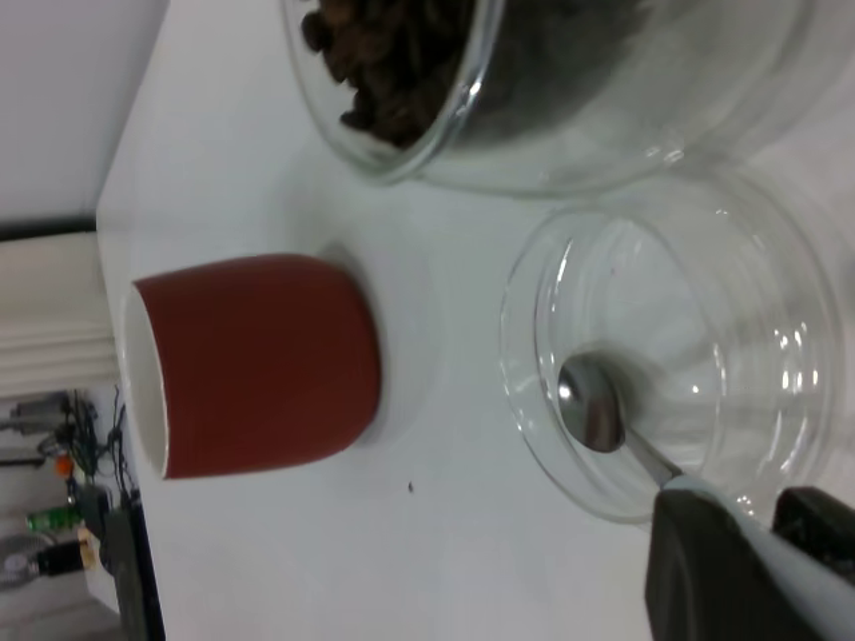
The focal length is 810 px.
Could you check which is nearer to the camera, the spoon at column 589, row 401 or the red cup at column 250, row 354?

Should be the spoon.

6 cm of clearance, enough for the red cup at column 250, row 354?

no

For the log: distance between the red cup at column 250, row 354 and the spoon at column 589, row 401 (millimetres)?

Somewhere around 143 mm.

